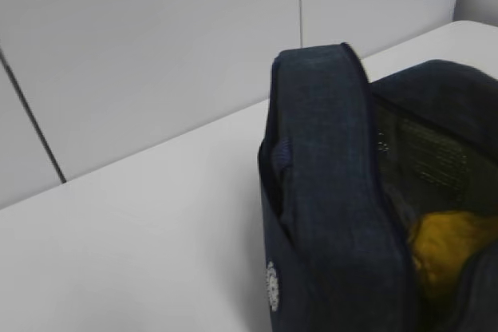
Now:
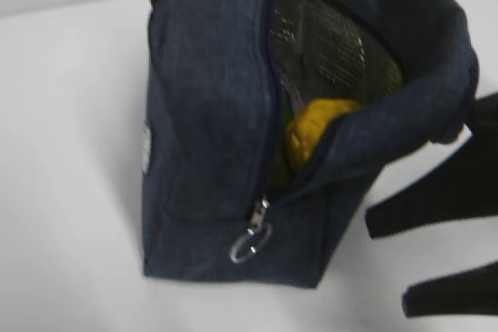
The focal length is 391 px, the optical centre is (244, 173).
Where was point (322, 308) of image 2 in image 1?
out of view
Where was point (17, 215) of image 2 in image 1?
out of view
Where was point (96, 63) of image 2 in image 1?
[220, 186]
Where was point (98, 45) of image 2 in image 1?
[220, 170]
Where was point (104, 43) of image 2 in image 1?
[224, 168]
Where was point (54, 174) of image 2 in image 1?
[197, 294]
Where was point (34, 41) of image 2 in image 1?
[169, 173]
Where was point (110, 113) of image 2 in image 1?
[237, 232]
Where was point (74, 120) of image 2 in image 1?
[208, 242]
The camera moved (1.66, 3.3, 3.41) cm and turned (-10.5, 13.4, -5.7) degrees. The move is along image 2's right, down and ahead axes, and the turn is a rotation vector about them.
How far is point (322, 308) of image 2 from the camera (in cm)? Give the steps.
Same point in image 1: out of view, so can't triangulate
Estimated depth ≈ 25.4 cm
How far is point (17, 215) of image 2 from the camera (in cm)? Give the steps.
Same point in image 1: out of view, so can't triangulate
Estimated depth ≈ 27.3 cm
